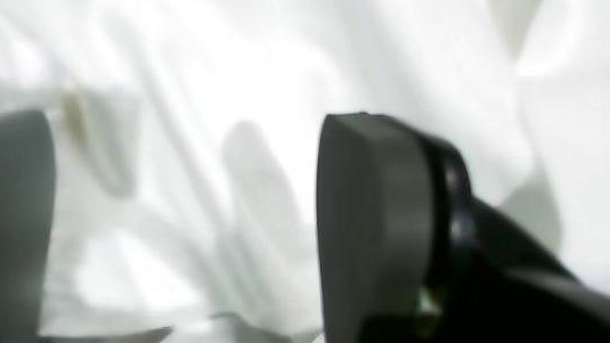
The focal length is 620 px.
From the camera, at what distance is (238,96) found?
17.6 centimetres

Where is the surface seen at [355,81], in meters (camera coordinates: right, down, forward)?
(0.013, -0.024, 0.176)

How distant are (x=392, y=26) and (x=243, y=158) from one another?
5.0 centimetres

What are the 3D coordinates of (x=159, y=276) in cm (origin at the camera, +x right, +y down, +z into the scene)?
(-4.1, 3.0, 16.9)

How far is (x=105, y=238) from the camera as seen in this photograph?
167 mm

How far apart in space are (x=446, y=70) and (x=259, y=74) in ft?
0.17

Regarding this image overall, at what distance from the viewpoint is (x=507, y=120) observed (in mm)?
150

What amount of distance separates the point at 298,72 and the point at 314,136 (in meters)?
0.02

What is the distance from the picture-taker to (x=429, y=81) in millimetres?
154

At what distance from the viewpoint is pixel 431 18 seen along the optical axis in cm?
15.8

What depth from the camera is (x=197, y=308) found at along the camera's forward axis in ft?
0.56

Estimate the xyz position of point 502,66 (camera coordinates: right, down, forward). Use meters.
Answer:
(0.046, -0.025, 0.158)

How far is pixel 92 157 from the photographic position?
16.7 cm

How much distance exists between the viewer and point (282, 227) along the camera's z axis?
169 mm

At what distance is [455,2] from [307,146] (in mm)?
52

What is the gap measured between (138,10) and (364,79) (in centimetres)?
6.4

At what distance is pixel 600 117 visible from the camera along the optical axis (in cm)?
15.3
